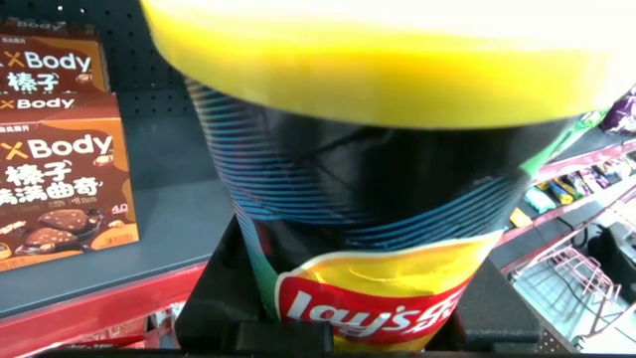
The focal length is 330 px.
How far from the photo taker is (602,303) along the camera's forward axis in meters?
1.562

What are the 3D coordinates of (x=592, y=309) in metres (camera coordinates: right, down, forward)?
(1.289, 0.608, 1.520)

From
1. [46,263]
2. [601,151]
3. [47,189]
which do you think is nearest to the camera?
[47,189]

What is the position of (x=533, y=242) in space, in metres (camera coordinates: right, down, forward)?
(1.079, 0.314, 1.618)

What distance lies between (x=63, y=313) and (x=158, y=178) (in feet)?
0.598

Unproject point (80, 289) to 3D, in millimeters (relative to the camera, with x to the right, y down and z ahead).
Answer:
(-226, 108, 318)

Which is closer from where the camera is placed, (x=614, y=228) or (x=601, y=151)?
(x=601, y=151)

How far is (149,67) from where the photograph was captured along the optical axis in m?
0.467

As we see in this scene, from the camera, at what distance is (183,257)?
1.216 ft

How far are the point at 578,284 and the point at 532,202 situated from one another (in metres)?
0.723

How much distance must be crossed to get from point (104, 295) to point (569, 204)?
5.342 ft

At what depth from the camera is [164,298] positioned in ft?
1.186

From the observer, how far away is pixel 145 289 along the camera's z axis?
1.129 feet

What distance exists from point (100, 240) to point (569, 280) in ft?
6.508

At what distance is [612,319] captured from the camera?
1.544 meters

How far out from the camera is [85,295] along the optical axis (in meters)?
0.318

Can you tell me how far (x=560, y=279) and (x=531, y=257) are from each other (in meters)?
0.229

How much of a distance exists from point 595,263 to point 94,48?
2233 millimetres

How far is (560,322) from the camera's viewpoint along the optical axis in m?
1.410

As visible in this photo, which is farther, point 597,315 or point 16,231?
point 597,315

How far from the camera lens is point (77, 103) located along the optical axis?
254 mm

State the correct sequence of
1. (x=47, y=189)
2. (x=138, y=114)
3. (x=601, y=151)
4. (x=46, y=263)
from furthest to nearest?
(x=601, y=151)
(x=138, y=114)
(x=46, y=263)
(x=47, y=189)

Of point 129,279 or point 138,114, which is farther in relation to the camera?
point 138,114
